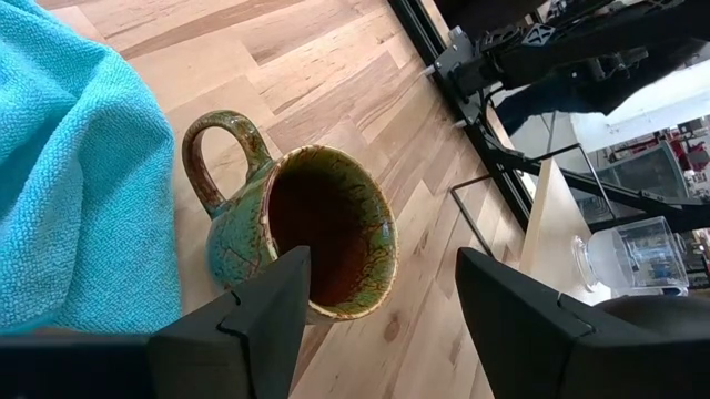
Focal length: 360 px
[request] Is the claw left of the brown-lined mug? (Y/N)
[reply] N
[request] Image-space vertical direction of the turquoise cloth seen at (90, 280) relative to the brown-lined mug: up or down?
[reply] Down
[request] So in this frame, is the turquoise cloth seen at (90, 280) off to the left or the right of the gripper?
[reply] Left
